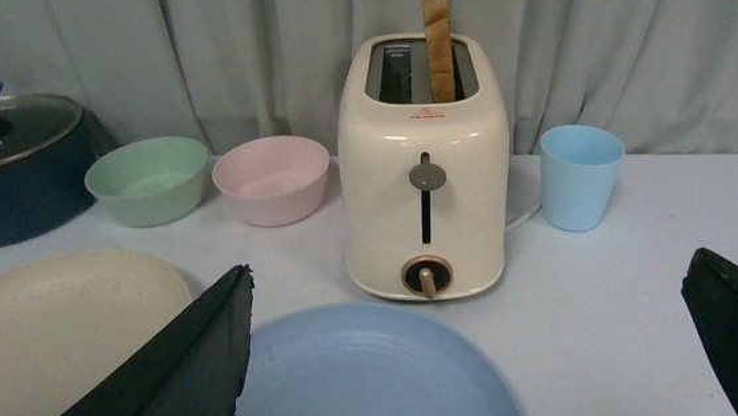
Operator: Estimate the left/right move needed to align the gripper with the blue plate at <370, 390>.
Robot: Left by 3.1cm.
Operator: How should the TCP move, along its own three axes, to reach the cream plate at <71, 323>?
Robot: Left by 27.2cm, down by 25.7cm, forward by 21.3cm.
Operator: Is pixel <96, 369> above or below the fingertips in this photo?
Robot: Below.
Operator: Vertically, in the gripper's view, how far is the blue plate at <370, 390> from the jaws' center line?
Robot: Down by 25.1cm.
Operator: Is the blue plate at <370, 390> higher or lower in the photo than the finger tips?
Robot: Lower.
